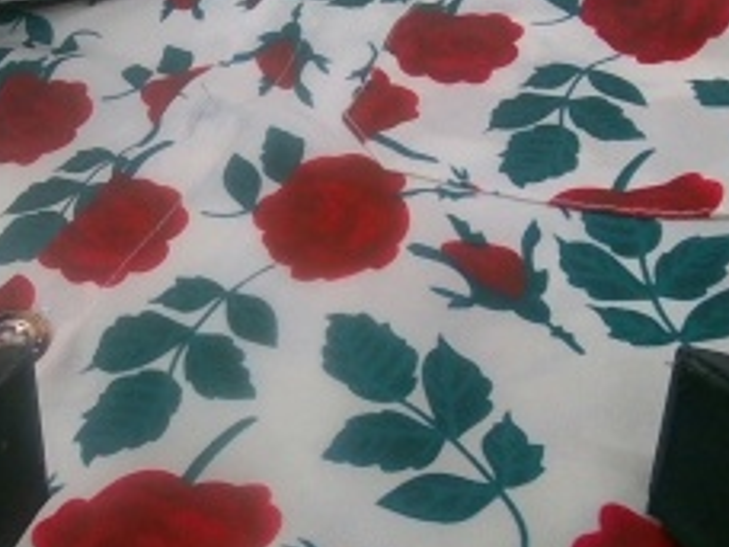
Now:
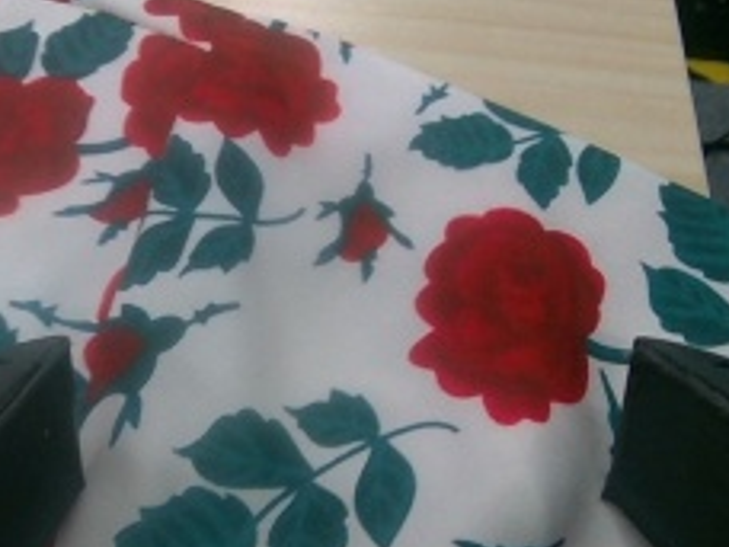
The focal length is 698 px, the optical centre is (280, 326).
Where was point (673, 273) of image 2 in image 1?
moved
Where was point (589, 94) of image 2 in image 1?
out of view
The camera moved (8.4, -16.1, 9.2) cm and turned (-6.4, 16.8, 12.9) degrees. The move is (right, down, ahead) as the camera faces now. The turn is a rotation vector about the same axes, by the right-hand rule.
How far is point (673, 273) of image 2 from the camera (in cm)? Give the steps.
In image 1: it moved, so can't triangulate
Estimated depth ≈ 11.8 cm
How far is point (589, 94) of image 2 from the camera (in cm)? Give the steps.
In image 1: out of view, so can't triangulate
Estimated depth ≈ 14.0 cm
